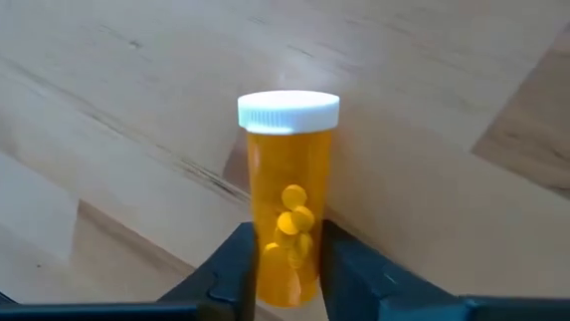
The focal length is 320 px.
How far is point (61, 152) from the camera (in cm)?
12.6
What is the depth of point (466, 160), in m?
0.085
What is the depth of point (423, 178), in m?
0.090
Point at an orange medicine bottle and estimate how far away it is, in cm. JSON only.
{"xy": [287, 119], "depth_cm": 7.7}
